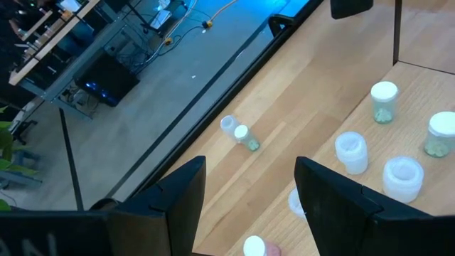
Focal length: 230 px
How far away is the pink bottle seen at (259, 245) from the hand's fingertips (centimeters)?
18.5cm
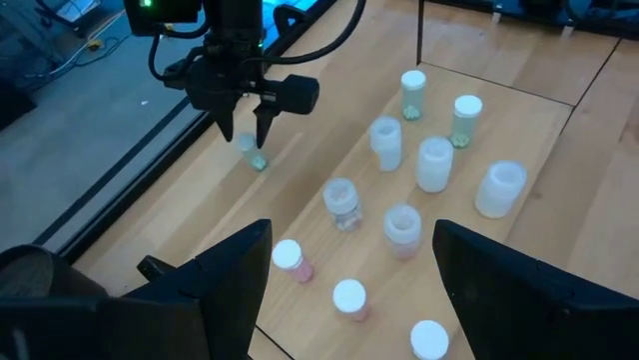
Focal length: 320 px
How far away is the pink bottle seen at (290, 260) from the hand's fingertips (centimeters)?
18.6cm
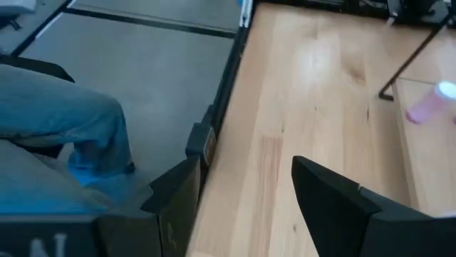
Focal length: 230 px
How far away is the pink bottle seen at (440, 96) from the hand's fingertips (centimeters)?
31.5cm
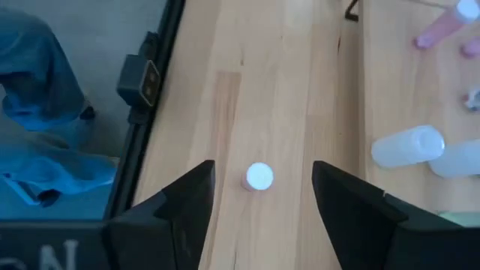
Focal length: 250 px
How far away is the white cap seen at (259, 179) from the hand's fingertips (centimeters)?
12.8cm
